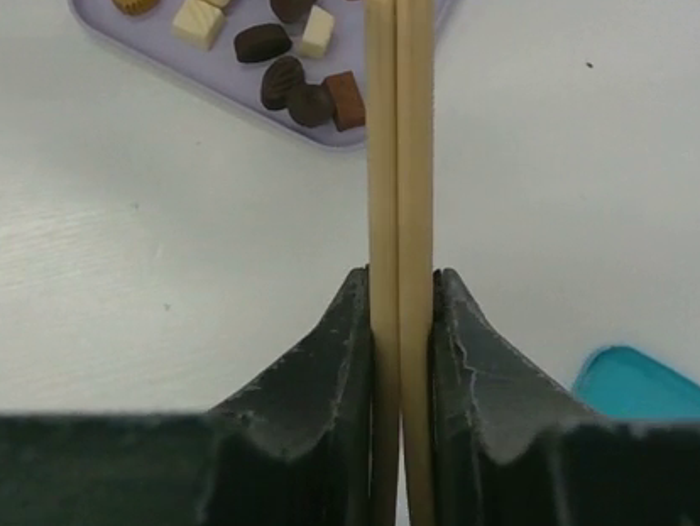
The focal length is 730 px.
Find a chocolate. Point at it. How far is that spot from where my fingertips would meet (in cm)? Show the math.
Where the fingertips would meet: at (406, 282), depth ≈ 15.0 cm
Chocolate: at (284, 75), depth ≈ 46.0 cm
Forward = object depth - fingertip depth = 46.0 - 15.0 = 31.0 cm
Right of the fingertips ≈ -8.0 cm
Down from the fingertips ≈ -9.5 cm
Distance = √(forward² + right² + down²) = √(31.0² + (-8.0)² + (-9.5)²) = 33.4 cm
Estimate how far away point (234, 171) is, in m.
0.454
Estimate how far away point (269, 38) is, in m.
0.458
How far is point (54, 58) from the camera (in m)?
0.453
